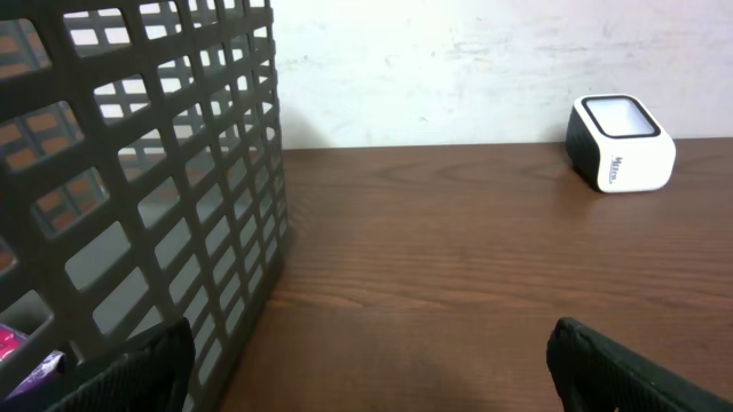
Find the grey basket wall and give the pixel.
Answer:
(172,195)

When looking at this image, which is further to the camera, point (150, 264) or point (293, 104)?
point (293, 104)

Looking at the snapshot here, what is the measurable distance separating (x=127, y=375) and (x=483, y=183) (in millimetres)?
472

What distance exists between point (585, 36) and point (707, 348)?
42.1cm

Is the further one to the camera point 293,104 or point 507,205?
point 293,104

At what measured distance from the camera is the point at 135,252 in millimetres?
150

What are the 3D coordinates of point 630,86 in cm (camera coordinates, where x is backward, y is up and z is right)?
(-54.4, 17.8, 38.6)

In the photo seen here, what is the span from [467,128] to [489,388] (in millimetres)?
428

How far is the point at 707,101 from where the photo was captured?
54.9 cm

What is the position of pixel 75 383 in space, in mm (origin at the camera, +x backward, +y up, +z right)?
(-62, -30, -50)

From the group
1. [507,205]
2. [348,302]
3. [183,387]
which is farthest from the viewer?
[507,205]

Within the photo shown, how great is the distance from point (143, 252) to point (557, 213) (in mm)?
415

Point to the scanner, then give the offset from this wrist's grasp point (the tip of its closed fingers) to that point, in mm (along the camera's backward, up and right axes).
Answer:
(620,144), offset (-331, 106, 291)

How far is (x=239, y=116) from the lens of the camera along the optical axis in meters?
0.236

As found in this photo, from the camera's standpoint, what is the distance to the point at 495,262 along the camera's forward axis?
362mm

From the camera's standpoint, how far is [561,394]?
9.0cm

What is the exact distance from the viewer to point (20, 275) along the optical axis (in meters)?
0.105

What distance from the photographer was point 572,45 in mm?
518

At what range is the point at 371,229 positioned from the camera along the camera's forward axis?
42.4 centimetres
